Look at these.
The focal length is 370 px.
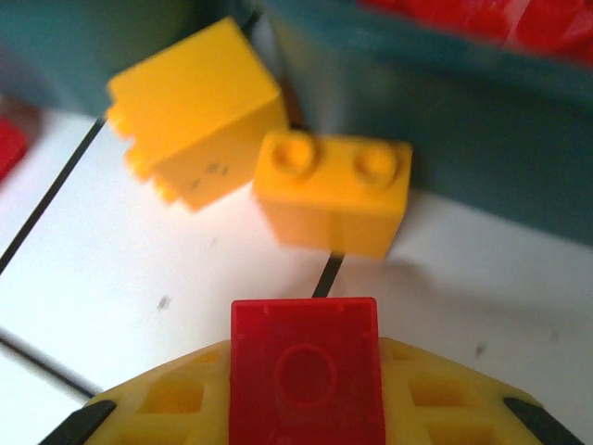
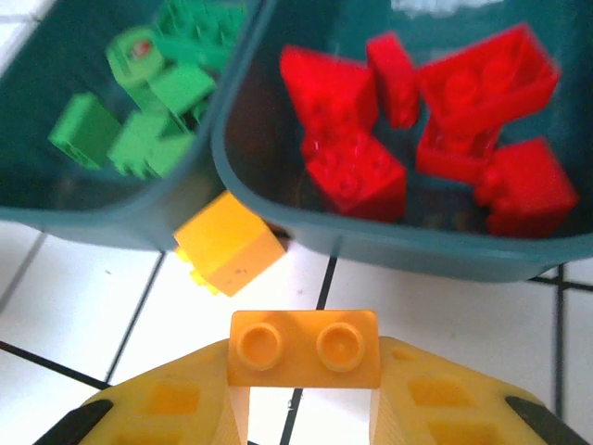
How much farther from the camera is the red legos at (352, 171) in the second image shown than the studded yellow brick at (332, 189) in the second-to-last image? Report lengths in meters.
0.085
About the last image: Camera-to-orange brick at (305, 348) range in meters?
0.075
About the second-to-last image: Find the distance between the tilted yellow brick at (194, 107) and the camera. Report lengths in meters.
0.092
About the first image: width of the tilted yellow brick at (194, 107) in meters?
0.043
